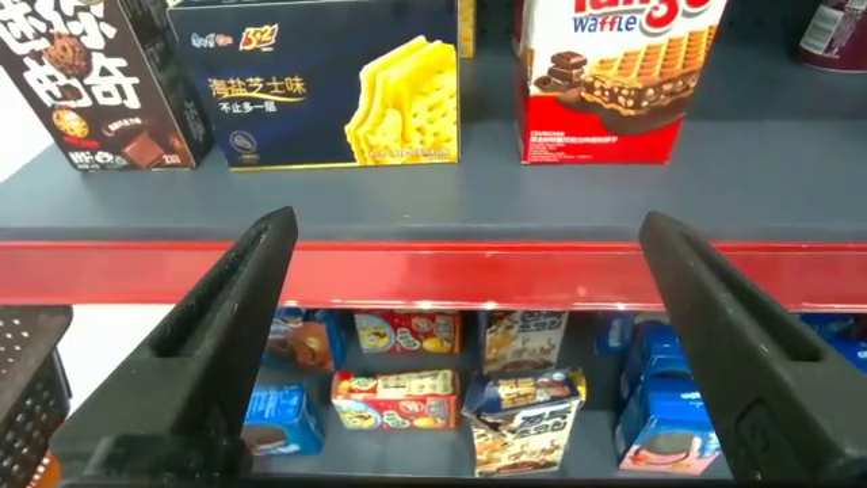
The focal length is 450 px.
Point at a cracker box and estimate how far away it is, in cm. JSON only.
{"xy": [327, 75], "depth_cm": 25.8}
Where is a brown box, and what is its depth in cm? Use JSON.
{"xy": [91, 65], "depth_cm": 25.8}
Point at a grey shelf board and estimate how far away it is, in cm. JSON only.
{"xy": [763, 178], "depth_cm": 28.4}
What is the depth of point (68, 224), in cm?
26.4
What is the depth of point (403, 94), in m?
0.27
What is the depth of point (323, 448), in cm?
57.3
